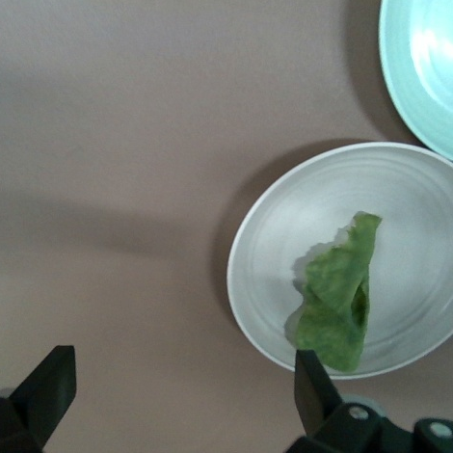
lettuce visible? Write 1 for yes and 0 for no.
1
